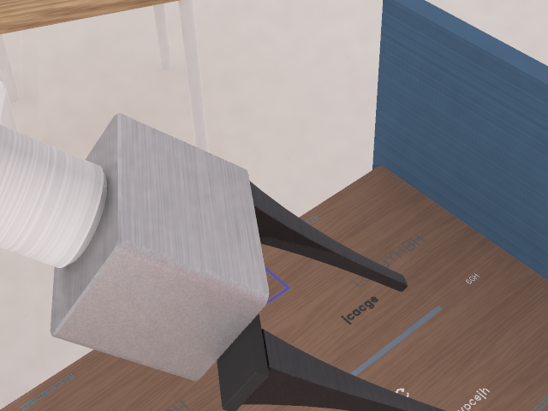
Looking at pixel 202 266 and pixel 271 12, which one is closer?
pixel 202 266

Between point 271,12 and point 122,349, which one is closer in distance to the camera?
point 122,349

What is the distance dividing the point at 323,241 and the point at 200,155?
8.6cm

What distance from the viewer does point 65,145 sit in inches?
83.12

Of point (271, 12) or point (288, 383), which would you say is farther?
point (271, 12)

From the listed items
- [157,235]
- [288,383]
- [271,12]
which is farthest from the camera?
[271,12]

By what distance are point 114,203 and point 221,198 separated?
52 millimetres

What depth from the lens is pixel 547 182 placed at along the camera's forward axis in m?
0.782

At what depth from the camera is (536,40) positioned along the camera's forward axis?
2.348 meters

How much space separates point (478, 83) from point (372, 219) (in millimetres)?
183

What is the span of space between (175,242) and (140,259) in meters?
0.017

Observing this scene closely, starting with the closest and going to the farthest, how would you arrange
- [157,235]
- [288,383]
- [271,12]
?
[157,235]
[288,383]
[271,12]

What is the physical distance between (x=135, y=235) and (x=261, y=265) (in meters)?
0.055

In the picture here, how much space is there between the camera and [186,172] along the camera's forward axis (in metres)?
0.366

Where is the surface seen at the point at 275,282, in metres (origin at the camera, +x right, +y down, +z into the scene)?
(0.001, 0.071, 0.852)

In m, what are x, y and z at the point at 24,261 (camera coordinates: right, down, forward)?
(-0.503, 0.113, 1.859)

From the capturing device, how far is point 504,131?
0.792m

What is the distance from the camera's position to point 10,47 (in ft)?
7.855

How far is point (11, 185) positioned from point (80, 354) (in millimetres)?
1425

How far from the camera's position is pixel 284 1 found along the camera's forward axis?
2512mm

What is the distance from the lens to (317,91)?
2.226 m

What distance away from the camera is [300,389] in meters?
0.352

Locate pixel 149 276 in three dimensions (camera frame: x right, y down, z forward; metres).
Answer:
(-0.044, 0.025, 0.322)
